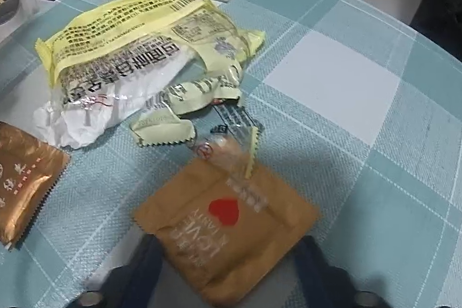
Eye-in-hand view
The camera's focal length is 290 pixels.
Prompt: If I put my fingers on the right side of the bronze packet at [11, 185], from the camera's view, are they between the bronze packet at [11, 185] and the brown heart-print packet at [226, 222]?
Response: yes

Prompt: Claim one: the brown heart-print packet at [226, 222] sits left of the bronze packet at [11, 185]. Claim two: the brown heart-print packet at [226, 222] sits right of the bronze packet at [11, 185]. Which claim is false, the second claim or the first claim?
Response: the first claim

Prompt: If the hand sits mid-frame, which side of it, left or right, has less room to spare because of the big torn yellow bag at [147, 39]?
Response: left

Prompt: If the image were mirrored left to right before planning, on which side, right or left, would the big torn yellow bag at [147, 39] appear?
Response: right

